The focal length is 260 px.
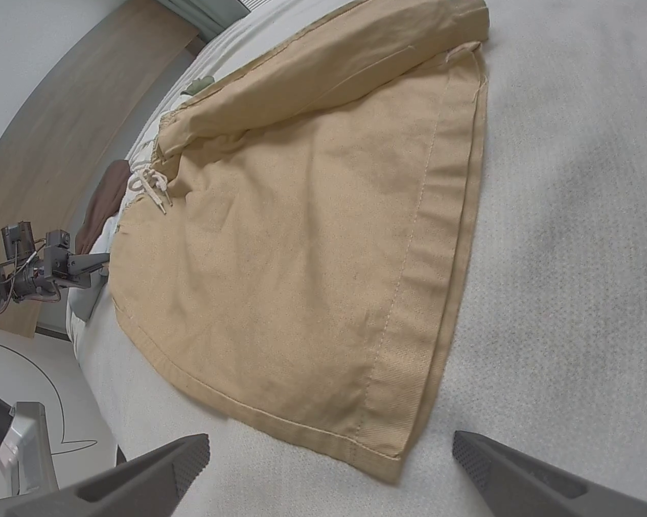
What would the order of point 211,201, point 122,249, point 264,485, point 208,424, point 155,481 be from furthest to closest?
point 122,249 > point 211,201 > point 208,424 > point 264,485 > point 155,481

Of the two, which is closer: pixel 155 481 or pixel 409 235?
pixel 155 481

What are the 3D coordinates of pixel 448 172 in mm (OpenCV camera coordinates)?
(57, -41, 116)

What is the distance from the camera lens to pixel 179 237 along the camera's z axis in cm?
27.2

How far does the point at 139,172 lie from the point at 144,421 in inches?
15.65

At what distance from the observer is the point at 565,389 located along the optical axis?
60mm

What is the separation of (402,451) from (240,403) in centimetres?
9.5

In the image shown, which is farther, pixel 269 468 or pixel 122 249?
pixel 122 249

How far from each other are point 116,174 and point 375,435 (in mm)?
722

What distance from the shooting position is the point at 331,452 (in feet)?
0.309

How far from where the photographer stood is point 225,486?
0.115 m

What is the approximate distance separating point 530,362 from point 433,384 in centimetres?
3.6

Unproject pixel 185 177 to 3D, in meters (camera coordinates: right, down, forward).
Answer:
(-0.146, -0.090, 0.265)

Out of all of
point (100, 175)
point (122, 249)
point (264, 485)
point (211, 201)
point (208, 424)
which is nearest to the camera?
point (264, 485)

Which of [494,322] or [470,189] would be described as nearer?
[494,322]

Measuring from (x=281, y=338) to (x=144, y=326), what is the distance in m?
0.195

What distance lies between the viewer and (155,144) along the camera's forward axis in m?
0.414

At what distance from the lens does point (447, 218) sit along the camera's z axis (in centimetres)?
10.8

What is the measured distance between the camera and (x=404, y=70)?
0.539 feet

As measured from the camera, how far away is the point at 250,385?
0.134 meters

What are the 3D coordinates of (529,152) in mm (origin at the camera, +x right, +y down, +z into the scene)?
(90, -51, 98)

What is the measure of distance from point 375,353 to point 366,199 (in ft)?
0.262

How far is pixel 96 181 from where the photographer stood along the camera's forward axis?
0.813 meters
